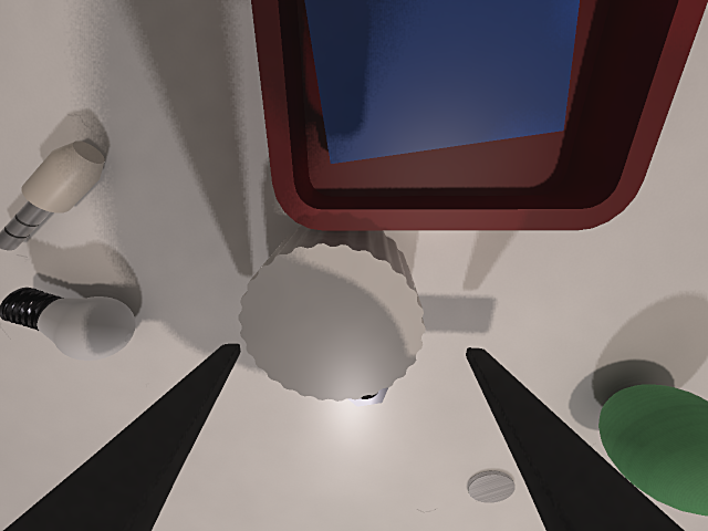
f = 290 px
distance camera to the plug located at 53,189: 9.5 cm
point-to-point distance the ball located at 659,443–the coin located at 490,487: 8.7 cm
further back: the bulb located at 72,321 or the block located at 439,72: the bulb
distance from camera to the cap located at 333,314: 8.6 cm
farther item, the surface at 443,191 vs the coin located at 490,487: the coin located at 490,487
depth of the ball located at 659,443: 10.3 cm
